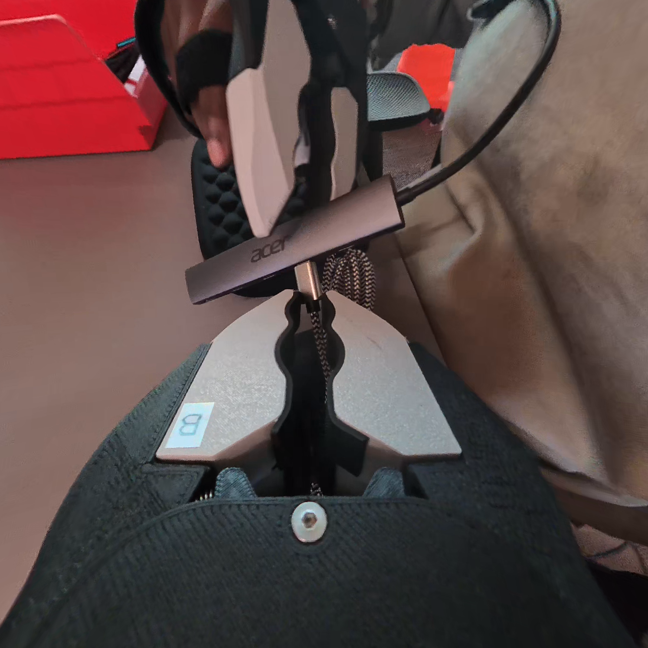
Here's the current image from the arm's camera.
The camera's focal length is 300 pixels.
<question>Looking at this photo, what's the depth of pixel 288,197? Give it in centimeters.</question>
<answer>11.6 centimeters</answer>
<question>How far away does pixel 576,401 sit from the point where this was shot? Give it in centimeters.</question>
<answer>16.5 centimeters</answer>
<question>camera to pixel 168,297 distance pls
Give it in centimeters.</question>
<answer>21.4 centimeters</answer>
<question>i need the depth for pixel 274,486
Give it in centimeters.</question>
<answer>14.6 centimeters</answer>
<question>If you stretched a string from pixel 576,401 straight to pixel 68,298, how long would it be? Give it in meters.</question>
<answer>0.337 meters</answer>
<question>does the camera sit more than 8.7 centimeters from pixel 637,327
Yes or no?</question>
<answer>yes</answer>
